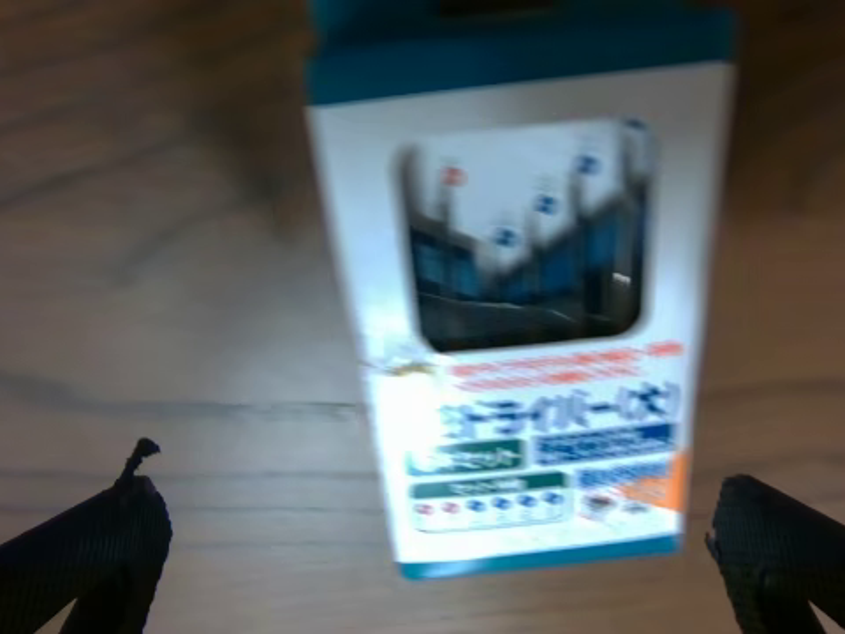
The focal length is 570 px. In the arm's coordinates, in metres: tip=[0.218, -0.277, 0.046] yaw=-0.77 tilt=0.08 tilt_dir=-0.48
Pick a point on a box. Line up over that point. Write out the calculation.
Box: pixel (532, 411)
Spot straight below the gripper: (422, 407)
Offset right in the picture ~ 0.025 m
Offset up in the picture ~ -0.001 m
Picture right, in the arm's axes = (cos(yaw), sin(yaw)) = (cos(-0.77), sin(-0.77)) = (0.718, -0.696)
Picture up, in the arm's axes = (-sin(yaw), cos(yaw)) = (0.696, 0.718)
Move = offset right * picture right + offset up * picture up = 0.025 * (0.718, -0.696) + (-0.001) * (0.696, 0.718) = (0.017, -0.018) m
Goal = tip + move = (0.218, -0.277) + (0.017, -0.018) = (0.235, -0.295) m
Length of the move = sqrt(0.017**2 + (-0.018)**2) = 0.025 m
Lined up before moving (within 0.02 m)? 0.025 >= 0.02, so no
